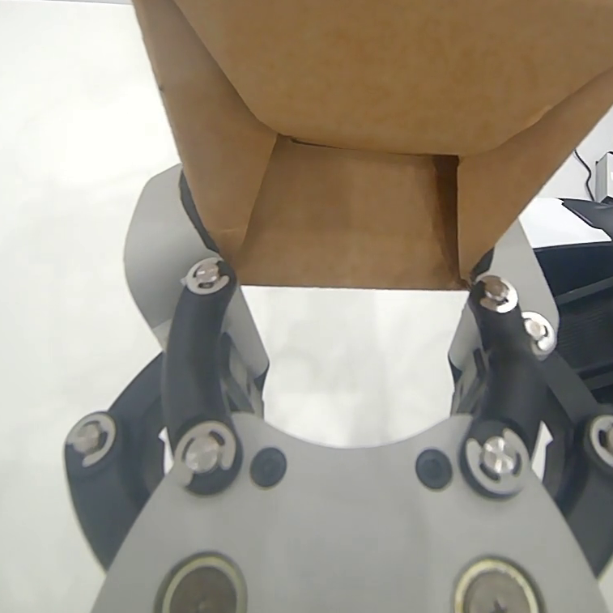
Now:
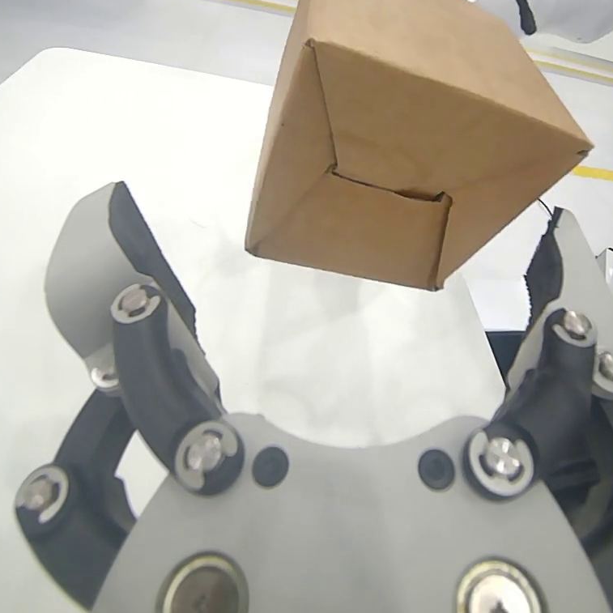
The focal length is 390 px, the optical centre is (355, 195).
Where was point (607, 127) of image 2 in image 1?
hidden
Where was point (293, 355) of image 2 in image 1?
[293, 317]
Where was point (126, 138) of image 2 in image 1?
[74, 96]
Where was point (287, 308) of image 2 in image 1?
hidden
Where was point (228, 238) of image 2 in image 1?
hidden
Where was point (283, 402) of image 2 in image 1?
[288, 370]
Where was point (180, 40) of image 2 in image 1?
out of view
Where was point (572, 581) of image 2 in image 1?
on the gripper
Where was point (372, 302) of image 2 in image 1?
hidden
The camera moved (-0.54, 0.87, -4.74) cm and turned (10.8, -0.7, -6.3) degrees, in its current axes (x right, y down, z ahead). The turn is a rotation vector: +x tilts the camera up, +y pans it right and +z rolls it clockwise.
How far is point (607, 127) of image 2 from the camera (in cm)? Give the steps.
Match in image 1: hidden, so can't triangulate
Depth by eye ~ 254.4 cm
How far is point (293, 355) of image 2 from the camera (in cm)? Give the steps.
Match in image 1: (293, 317)
Lens distortion: small
With the camera's turn undone = (293, 317) rotated by (-10.8, 0.7, 6.3) degrees = (275, 395)
Parallax in y = 395 - 355 = 40 px
Pixels from centre = 395 - 195 = 200 px
Depth = (focal length * move down - pixels from centre * move ahead) / parallax = (390 * 0.87 - 200 * (-4.74)) / 40 = (339.3 - (-948)) / 40 = 1287.3 / 40 = 32.2 cm
